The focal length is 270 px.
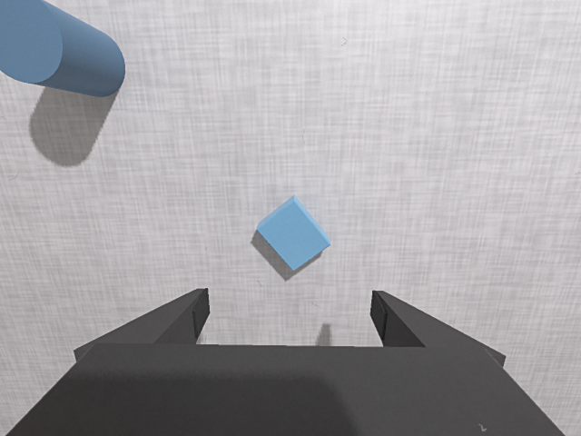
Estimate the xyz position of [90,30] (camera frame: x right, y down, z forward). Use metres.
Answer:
(-0.106, -0.099, 0.144)

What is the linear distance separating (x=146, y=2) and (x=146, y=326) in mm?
178

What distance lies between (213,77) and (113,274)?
6.42 inches

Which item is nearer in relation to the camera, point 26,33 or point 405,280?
point 26,33

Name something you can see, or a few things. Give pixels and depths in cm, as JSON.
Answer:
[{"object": "block", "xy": [293, 233], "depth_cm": 18.1}, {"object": "cylinder", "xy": [57, 50], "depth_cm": 12.4}]

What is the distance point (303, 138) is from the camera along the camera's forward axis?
0.18 meters

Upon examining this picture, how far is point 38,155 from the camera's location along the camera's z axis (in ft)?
0.61

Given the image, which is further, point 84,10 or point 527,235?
point 527,235

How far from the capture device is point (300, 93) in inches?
6.76

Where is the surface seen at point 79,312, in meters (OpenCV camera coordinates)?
(-0.171, 0.076, 0.221)

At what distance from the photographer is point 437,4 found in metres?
0.16

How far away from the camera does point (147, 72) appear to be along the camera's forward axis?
0.17 m

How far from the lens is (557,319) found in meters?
0.21

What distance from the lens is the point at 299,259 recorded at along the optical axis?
0.19 metres

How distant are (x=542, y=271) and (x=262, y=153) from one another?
22.4 centimetres

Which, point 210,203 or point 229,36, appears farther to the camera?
point 210,203

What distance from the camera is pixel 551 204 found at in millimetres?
189

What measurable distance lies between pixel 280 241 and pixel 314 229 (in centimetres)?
2.4
